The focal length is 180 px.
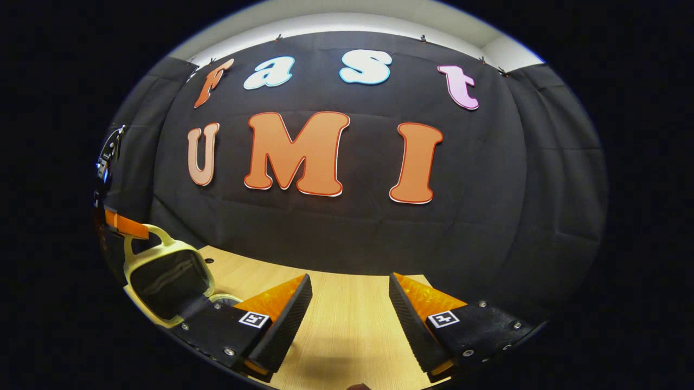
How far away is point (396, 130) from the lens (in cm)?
50.2

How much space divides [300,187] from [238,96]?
536 mm

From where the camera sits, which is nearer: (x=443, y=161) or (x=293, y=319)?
(x=293, y=319)

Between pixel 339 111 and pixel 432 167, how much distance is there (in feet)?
1.215

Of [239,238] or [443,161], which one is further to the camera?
[239,238]

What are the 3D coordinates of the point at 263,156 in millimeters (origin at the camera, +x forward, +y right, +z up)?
(513, -286, 168)

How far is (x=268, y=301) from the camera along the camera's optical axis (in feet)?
0.296

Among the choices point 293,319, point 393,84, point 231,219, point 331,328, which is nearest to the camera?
point 293,319

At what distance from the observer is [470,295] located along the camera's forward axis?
63.5 centimetres

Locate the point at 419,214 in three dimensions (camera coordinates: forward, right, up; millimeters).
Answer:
(559, 241, -53)

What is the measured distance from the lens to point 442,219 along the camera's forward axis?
563mm

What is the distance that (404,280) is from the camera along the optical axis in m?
0.124

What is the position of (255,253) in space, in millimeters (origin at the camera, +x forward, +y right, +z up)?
(626, -393, -251)

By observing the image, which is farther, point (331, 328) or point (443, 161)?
point (443, 161)

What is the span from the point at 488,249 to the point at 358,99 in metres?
0.891

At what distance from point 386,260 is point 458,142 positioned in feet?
1.858

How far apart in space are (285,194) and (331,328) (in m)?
0.490

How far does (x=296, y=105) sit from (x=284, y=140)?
150 mm

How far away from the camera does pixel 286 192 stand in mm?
545

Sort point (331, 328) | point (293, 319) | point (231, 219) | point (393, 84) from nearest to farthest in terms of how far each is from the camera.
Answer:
point (293, 319), point (331, 328), point (393, 84), point (231, 219)

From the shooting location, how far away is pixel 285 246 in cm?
60.5

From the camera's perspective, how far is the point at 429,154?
0.514 meters

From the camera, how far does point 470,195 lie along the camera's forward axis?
1.782 ft
